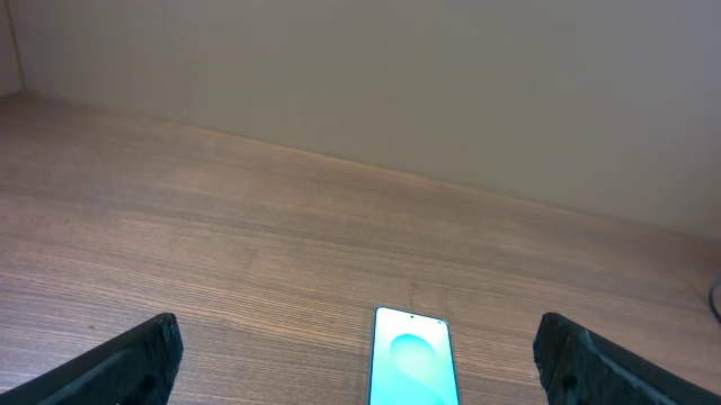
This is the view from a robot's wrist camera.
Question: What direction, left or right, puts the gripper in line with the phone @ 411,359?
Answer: Right

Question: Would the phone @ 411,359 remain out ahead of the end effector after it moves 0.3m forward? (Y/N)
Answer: N

